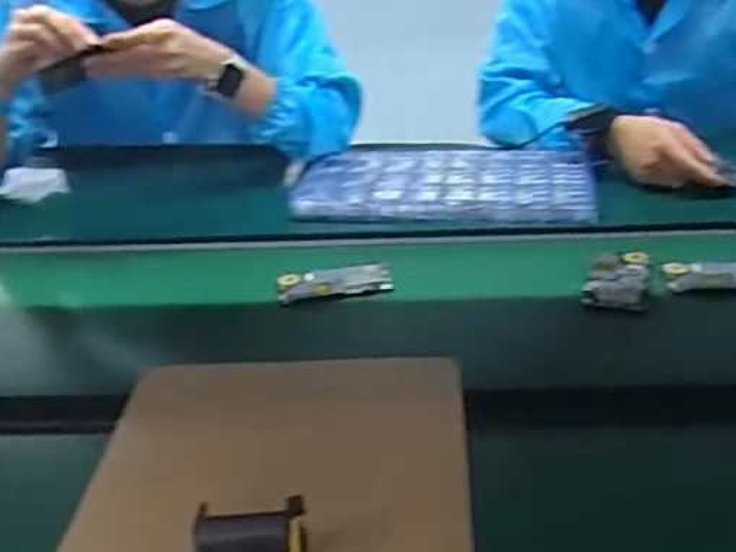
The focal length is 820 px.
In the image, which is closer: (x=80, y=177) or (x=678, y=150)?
(x=678, y=150)

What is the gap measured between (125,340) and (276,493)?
0.746 m

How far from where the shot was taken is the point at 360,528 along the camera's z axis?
1.919ft

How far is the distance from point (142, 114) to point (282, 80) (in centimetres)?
27.3

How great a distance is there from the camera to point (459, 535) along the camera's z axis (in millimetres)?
579

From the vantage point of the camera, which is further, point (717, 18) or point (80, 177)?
point (80, 177)

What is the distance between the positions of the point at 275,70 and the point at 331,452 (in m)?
0.724

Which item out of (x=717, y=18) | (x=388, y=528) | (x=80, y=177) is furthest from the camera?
(x=80, y=177)

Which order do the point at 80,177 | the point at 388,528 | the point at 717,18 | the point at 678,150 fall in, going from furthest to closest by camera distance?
the point at 80,177 > the point at 717,18 > the point at 678,150 > the point at 388,528

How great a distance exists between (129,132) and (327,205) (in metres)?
0.450

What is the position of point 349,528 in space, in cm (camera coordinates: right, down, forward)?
(-1.3, 17.9, 58.6)

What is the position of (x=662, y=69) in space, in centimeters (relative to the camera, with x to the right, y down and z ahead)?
(45.6, -32.0, 126.0)

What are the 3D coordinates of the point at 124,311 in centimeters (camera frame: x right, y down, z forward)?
(-37.2, 5.4, 127.2)

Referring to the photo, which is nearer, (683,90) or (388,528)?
(388,528)

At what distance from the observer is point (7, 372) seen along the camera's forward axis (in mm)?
1271

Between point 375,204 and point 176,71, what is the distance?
0.296 m

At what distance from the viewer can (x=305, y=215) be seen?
1.057 m

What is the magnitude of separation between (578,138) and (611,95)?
0.189m

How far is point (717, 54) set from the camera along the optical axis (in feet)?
4.090

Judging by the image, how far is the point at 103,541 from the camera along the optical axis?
59.0 centimetres

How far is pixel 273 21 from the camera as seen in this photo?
47.94 inches

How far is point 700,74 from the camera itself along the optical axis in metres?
1.267

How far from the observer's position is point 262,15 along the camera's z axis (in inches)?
47.85
